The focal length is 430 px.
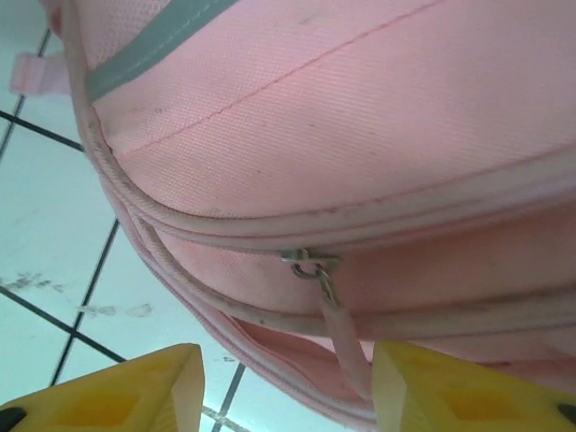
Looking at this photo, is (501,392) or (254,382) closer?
(501,392)

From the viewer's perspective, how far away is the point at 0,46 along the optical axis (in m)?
0.273

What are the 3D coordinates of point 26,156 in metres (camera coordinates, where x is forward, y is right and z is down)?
(0.260, -0.165, -0.037)

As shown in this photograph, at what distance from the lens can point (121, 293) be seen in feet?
0.776

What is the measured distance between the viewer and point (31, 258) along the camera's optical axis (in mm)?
253

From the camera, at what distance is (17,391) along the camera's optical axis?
24.8cm

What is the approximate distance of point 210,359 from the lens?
221 mm

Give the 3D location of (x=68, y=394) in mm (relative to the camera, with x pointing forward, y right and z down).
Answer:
(68, -36, 29)

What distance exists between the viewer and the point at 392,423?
0.078m

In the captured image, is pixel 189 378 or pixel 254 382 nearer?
pixel 189 378

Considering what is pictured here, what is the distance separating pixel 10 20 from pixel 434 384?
33.0cm

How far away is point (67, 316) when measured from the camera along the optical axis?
9.60 inches

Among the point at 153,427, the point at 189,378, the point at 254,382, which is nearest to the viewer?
the point at 153,427

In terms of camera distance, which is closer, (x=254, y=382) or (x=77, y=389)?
(x=77, y=389)

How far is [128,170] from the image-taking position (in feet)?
0.384

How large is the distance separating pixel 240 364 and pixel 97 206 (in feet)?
0.402

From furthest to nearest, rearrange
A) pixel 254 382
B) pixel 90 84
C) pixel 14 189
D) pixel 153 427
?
pixel 14 189 → pixel 254 382 → pixel 90 84 → pixel 153 427

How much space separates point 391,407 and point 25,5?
322mm

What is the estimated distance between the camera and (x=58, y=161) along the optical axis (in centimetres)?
25.4

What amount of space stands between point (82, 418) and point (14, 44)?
28.9cm

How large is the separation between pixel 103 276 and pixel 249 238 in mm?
172

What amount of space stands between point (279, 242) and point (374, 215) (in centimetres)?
2.3

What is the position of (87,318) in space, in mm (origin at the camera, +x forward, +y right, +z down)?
(240, -115, 59)
